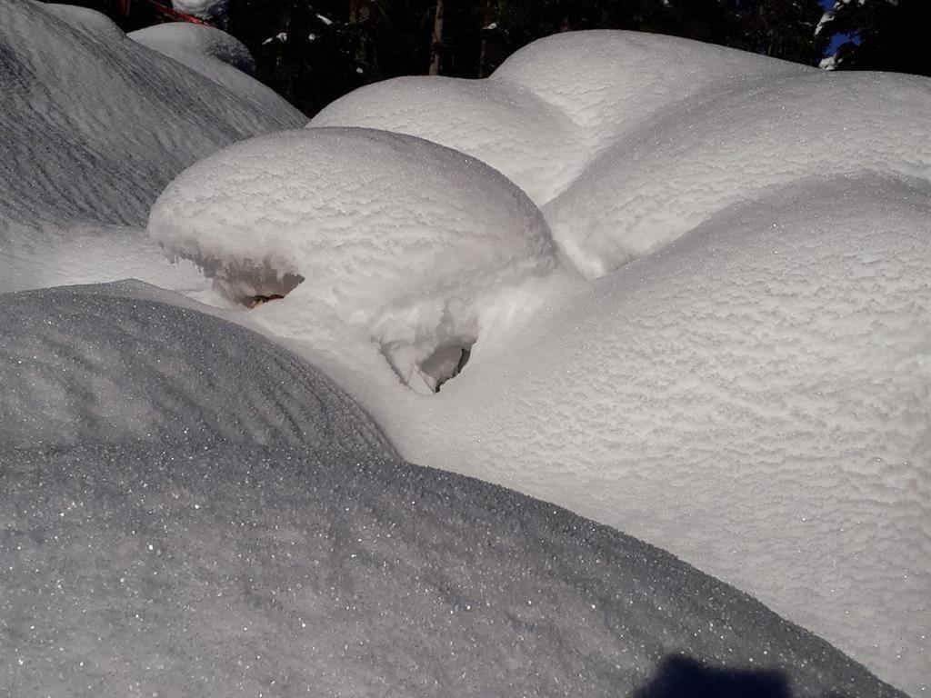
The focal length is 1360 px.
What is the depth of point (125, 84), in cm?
485.3
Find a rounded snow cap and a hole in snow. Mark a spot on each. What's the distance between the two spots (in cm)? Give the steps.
Rounded snow cap: at (358, 234), depth ≈ 319.5 cm
Hole in snow: at (249, 281), depth ≈ 336.0 cm
Difference across the image ≈ 29.9 cm
Depth difference = 336.0 − 319.5 = 16.5 cm
Total distance = √(difference across the image² + depth difference²) = √(29.9² + 16.5²) = 34.2 cm
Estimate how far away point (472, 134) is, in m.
3.861
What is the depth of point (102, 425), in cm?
242.0
